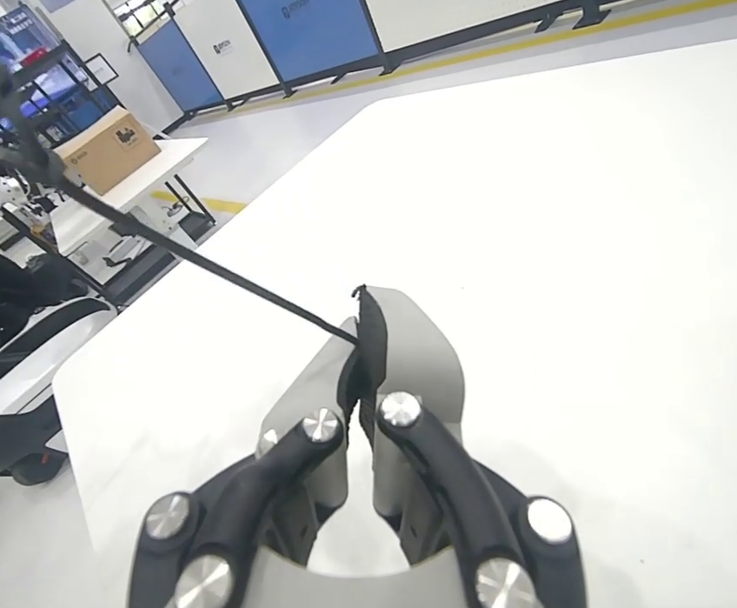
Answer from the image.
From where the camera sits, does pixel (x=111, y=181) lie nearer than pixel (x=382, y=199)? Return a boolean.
False
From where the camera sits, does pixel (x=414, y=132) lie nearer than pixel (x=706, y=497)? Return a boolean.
False
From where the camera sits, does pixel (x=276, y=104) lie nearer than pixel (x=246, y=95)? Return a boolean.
True
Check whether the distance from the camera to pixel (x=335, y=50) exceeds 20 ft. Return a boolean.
False
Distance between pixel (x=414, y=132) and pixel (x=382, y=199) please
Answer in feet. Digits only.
0.4
